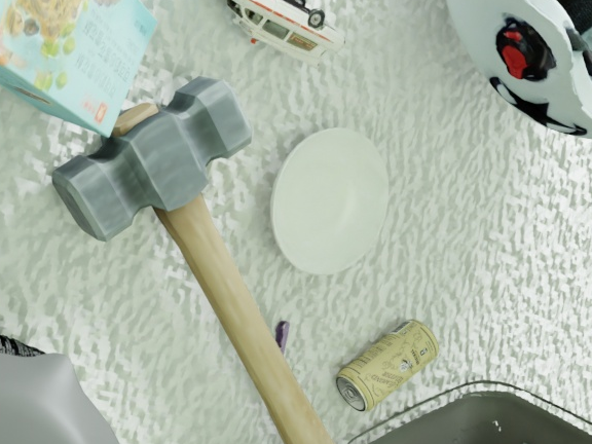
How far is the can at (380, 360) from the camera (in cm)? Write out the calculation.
Edge pixels: (344, 400), (430, 330)
Actual size ~ 8.8 cm
Size in the image = sqrt((430 - 344)**2 + (400 - 330)**2) = 111 px
Focal length ~ 940 px
Depth = focal length * actual size / size in the image = 940 * 8.8 / 111 = 74.5 cm
